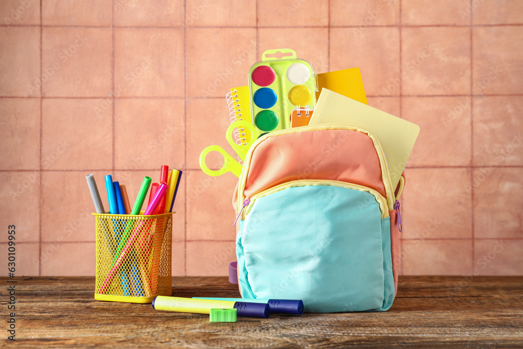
The estimated depth of the yellow mesh pencil holder near (x=133, y=257) from the camera is 64 cm.
The distance from the camera to the pink marker near (x=134, y=236) is 64 cm.
Along the camera's viewing axis, the marker near (x=209, y=305) is 58 cm out.
distance from the blue marker near (x=272, y=303) to the backpack near (x=319, y=220) is roughly 10 cm
The depth of the yellow notebook near (x=372, y=122) is 64 cm.
In this image, the depth of the blue marker near (x=272, y=303) is roughly 58 cm.
From the camera's viewpoint, the closer of the spot at (x=334, y=80) and the backpack near (x=319, y=220) is the backpack near (x=319, y=220).
